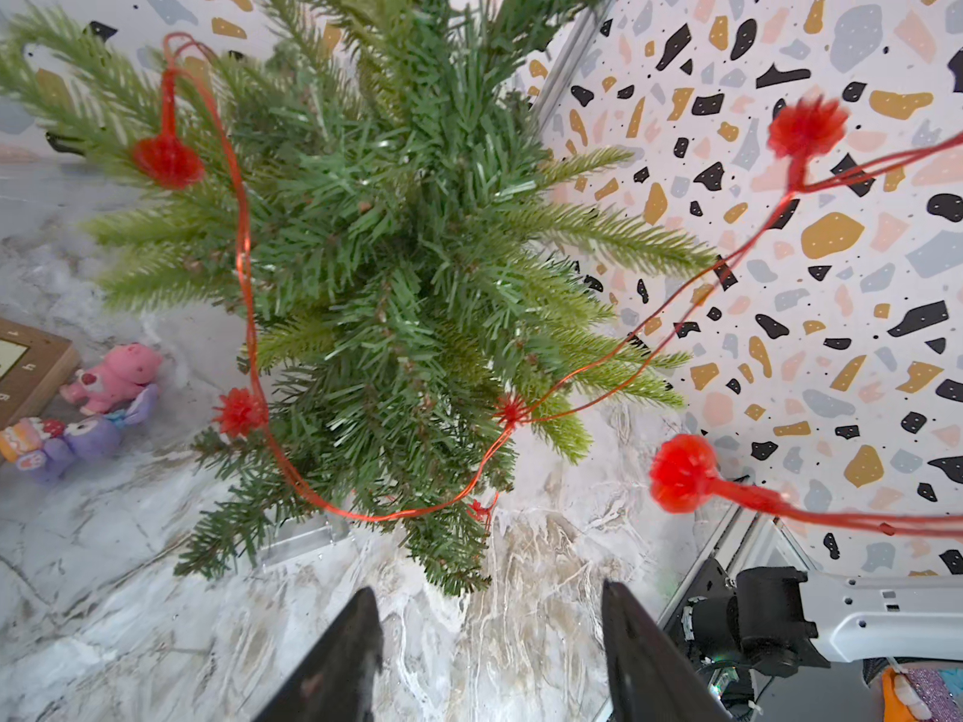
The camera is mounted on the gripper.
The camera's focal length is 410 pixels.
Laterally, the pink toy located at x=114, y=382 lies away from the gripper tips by 31 cm left.
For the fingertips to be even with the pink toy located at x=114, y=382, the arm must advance 23 cm.
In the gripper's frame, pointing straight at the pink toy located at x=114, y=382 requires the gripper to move down.
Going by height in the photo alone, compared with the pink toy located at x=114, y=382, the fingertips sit lower.
